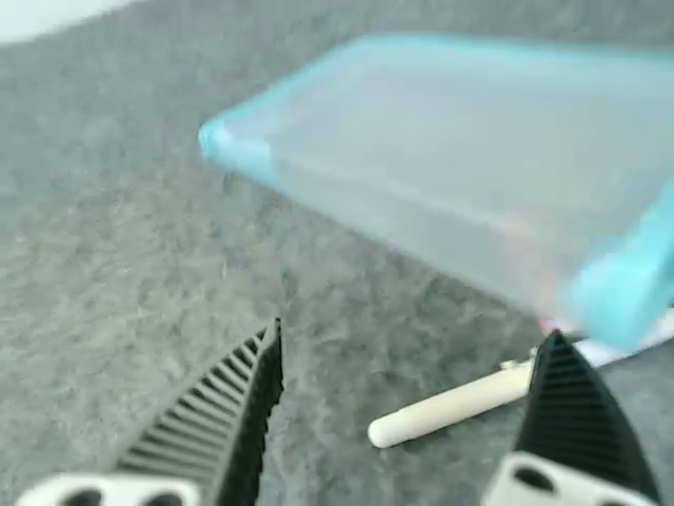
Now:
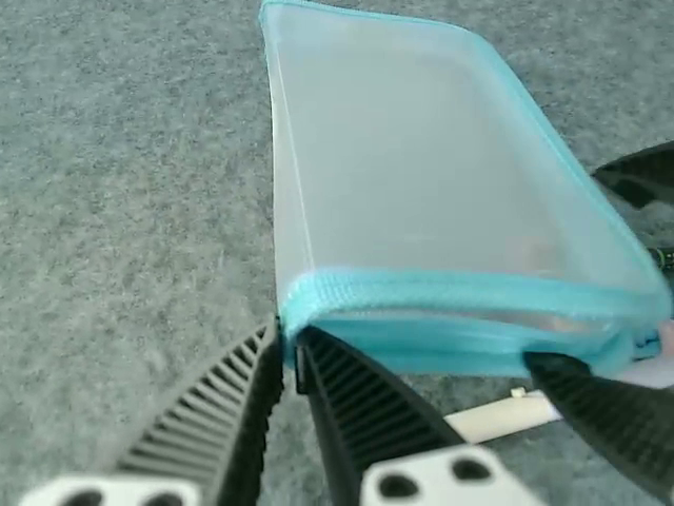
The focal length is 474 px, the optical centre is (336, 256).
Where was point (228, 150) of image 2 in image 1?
[223, 167]
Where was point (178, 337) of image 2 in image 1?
[192, 346]
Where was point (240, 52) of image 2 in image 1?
[228, 73]
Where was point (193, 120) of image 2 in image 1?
[190, 143]
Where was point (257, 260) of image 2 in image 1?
[258, 268]
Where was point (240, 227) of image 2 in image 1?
[240, 238]
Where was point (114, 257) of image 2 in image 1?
[128, 279]
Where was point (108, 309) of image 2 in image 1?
[127, 326]
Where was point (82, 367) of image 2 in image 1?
[109, 382]
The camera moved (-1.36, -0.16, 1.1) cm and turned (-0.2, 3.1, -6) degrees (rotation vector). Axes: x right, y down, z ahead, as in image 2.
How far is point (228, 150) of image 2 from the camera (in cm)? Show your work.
In image 1: (223, 167)
Lens distortion: small
Without the rotation = (223, 167) rotated by (0.2, -3.1, 6) degrees = (206, 151)
Parallax in x = 206 - 228 = -22 px
Pixels from centre = 206 - 336 = -130 px
Depth = (focal length · move right - pixels from centre · move ahead) / parallax = (474 · (-1.36) - (-130) · 1.1) / (-22) = (-644.64 - (-143)) / (-22) = -501.64 / (-22) = 22.8 cm
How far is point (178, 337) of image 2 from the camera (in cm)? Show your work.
In image 1: (192, 346)
Lens distortion: small
Without the rotation = (192, 346) rotated by (0.2, -3.1, 6) degrees = (155, 329)
Parallax in x = 155 - 178 = -23 px
Pixels from centre = 155 - 336 = -181 px
Depth = (focal length · move right - pixels from centre · move ahead) / parallax = (474 · (-1.36) - (-181) · 1.1) / (-23) = (-644.64 - (-199.1)) / (-23) = -445.54 / (-23) = 19.4 cm
